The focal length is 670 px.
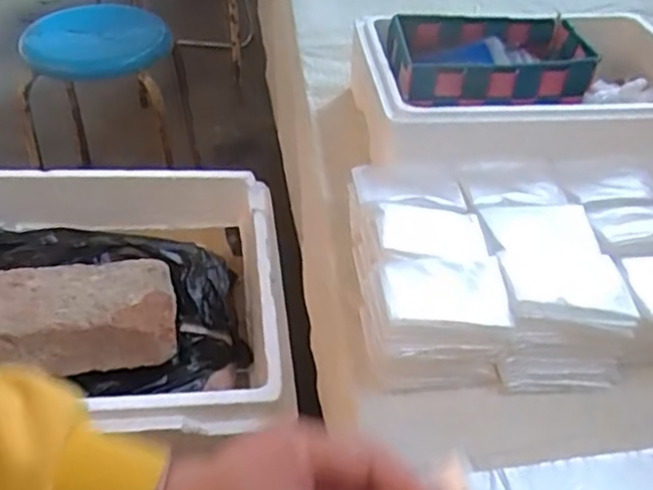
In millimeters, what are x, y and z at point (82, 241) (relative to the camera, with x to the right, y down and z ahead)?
(-252, -4, 686)

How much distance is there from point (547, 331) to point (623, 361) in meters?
0.076

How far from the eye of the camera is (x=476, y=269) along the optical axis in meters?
0.470

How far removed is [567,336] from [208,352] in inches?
12.68

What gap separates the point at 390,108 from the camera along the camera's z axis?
22.10 inches

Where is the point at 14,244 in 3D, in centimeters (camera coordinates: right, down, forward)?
(-32.4, -0.1, 68.6)

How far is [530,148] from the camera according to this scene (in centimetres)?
58.0

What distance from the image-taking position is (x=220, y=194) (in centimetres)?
75.2

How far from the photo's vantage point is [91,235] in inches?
27.58

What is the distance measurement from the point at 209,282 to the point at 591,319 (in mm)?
383

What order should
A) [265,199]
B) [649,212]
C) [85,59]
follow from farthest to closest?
1. [85,59]
2. [265,199]
3. [649,212]

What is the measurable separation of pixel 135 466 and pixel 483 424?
0.783 feet

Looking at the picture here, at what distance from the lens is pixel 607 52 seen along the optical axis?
28.21 inches

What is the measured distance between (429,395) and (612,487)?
123 mm

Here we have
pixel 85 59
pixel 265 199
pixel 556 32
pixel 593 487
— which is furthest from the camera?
pixel 85 59

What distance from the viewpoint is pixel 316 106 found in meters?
0.727

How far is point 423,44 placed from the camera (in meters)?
0.690

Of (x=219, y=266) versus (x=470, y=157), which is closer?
(x=470, y=157)

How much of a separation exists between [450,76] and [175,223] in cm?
34.8

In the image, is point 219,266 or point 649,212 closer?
point 649,212

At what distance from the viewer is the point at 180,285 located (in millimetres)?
653

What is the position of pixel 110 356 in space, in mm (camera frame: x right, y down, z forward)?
(-186, 96, 573)

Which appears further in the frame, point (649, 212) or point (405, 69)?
point (405, 69)
